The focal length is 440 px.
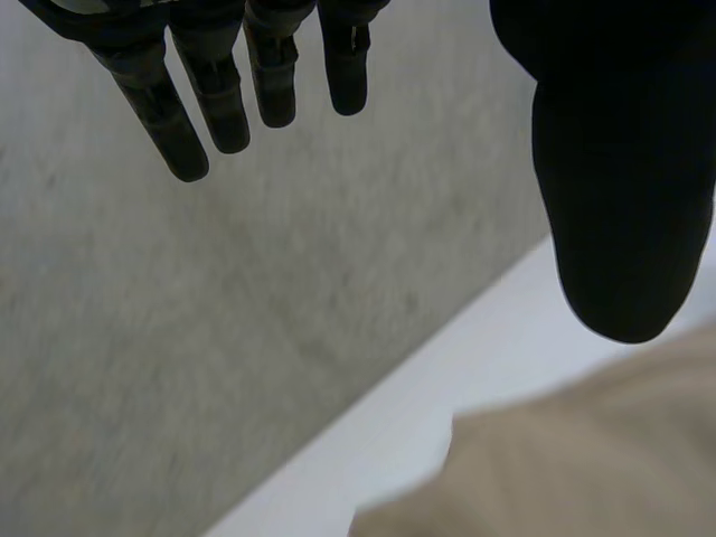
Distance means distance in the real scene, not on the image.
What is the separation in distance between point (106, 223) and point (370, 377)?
43.6cm

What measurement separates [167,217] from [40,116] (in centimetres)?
19.6

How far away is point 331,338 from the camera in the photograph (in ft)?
2.215

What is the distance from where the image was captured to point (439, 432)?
1.501 ft

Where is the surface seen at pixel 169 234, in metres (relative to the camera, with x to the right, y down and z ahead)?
(-0.261, -0.052, 0.603)

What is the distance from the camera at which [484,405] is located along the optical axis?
452 millimetres

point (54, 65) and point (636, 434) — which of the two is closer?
point (636, 434)

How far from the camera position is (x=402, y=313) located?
72.9 cm

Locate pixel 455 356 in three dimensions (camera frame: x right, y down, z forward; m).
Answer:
(0.135, 0.117, 0.612)

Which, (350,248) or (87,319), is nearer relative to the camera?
(87,319)

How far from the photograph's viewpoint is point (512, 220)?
85.2 cm

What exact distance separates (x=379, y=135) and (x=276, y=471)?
21.90 inches

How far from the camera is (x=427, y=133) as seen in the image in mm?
799

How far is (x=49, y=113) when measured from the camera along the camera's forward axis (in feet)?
1.850

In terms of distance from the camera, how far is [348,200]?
71.7 centimetres

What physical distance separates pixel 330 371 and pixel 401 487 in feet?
0.900
